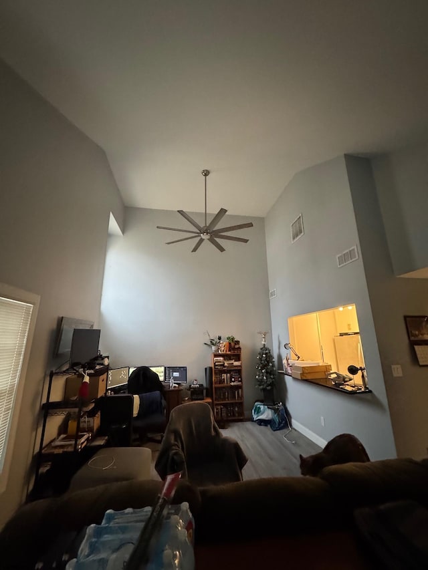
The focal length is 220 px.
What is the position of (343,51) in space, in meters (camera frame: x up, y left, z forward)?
(2.24, -1.24, 2.15)

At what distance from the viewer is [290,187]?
4.56 metres

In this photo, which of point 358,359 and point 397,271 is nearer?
point 397,271

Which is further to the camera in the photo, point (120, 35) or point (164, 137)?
point (164, 137)

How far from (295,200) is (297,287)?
169cm

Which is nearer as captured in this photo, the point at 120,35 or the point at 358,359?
the point at 120,35

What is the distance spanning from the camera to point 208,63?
2.32m

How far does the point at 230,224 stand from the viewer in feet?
18.9

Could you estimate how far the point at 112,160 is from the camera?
3939 millimetres

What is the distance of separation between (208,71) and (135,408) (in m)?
4.44

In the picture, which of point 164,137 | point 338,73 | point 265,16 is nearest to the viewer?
point 265,16

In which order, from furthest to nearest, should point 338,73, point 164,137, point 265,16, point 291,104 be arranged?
1. point 164,137
2. point 291,104
3. point 338,73
4. point 265,16

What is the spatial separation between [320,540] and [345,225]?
10.6 feet

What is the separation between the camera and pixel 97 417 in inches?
110

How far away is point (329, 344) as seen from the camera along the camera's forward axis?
4.16 meters

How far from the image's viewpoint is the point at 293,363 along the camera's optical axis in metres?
3.88

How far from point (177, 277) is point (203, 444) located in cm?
355

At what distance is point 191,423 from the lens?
91.5 inches

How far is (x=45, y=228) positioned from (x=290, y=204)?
412 centimetres

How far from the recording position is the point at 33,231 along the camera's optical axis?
2168 millimetres

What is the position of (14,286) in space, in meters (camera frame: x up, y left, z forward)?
(-0.01, 1.74, 1.95)

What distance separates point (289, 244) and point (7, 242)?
4.24 m

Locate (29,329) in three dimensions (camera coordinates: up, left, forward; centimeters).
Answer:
(-42, 176, 214)
